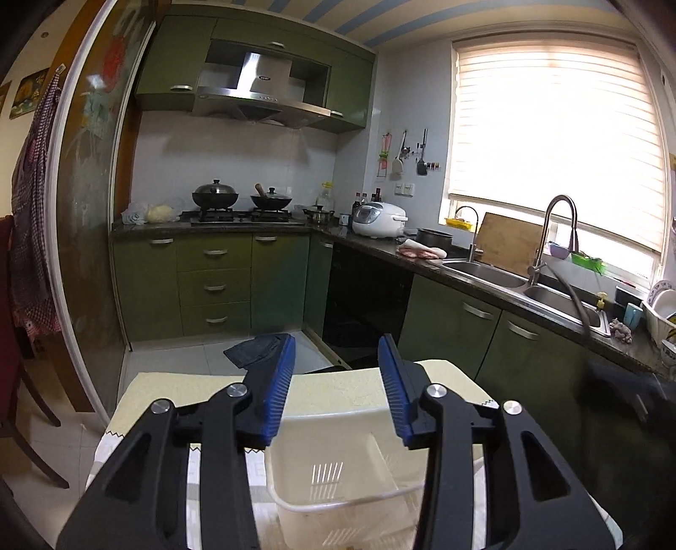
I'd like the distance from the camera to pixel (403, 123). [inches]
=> About 65 inches from the camera.
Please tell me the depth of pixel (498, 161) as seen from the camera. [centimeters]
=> Depth: 117 centimeters.
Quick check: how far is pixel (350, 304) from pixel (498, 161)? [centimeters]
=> My estimate is 120 centimeters.
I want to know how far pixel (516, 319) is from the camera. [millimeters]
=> It's about 664 millimeters away.
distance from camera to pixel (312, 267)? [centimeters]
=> It's 173 centimeters away.
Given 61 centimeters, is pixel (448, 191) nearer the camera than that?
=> No
